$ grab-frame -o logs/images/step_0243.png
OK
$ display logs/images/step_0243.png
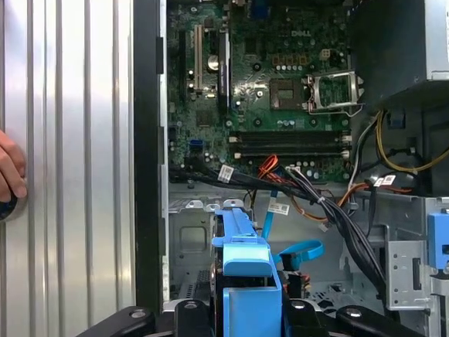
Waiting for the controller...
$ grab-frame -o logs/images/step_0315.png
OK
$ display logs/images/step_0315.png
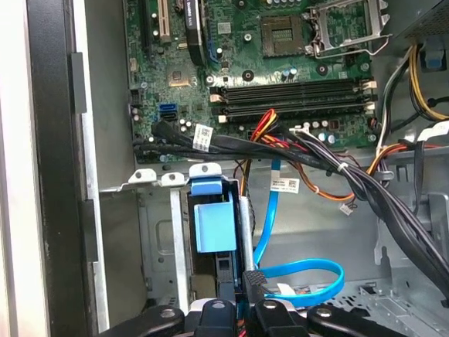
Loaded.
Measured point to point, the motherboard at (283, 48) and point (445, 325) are 27.6 centimeters apart.
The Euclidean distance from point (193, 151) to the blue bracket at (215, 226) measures 9.3 centimeters.
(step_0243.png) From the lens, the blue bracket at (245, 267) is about 11.4 centimeters away.
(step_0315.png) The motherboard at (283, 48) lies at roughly 30.8 centimeters from the camera.
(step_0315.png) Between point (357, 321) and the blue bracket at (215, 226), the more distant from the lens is the blue bracket at (215, 226).
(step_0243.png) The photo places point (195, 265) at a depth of 41.8 centimeters.
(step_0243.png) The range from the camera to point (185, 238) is 41.9 centimeters.
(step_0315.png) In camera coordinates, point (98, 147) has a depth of 21.3 centimeters.
